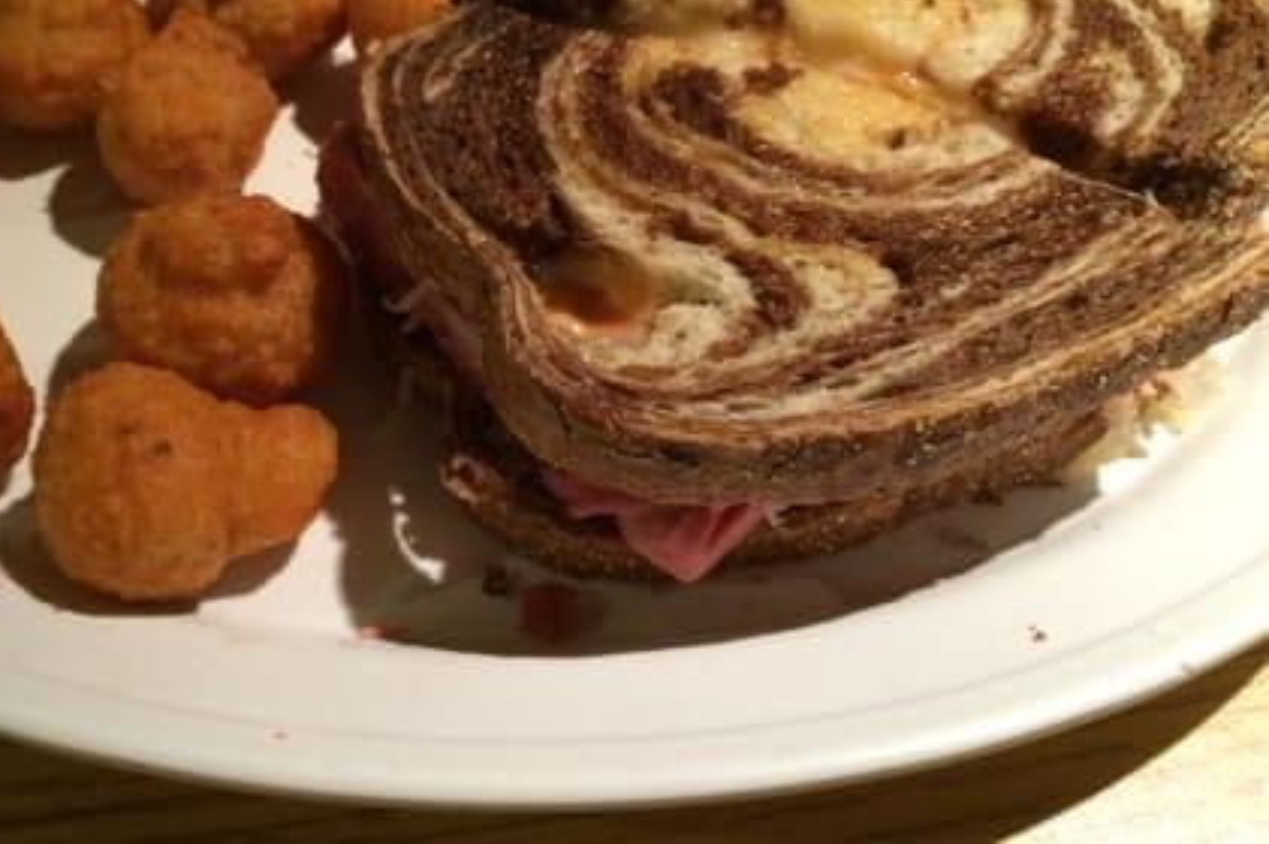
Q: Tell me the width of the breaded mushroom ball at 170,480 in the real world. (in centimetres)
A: 4.6
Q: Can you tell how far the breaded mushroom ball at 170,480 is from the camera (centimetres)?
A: 37.5
